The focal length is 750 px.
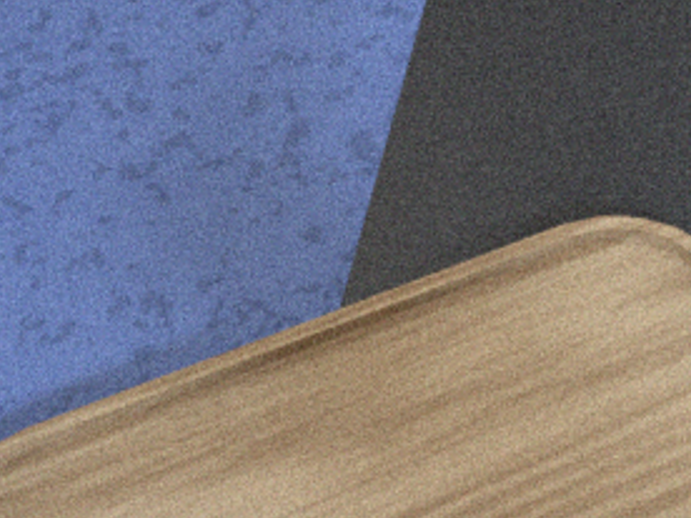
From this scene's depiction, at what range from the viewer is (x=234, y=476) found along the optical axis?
228mm

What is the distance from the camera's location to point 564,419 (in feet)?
0.70

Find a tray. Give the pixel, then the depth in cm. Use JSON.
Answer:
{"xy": [406, 494], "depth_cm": 21.2}

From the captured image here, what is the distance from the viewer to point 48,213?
1.029 feet

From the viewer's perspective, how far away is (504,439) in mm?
215

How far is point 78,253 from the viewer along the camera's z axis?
0.30m

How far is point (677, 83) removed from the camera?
0.936 feet

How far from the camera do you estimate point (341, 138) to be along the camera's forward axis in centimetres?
30.7

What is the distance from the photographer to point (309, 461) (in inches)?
8.87
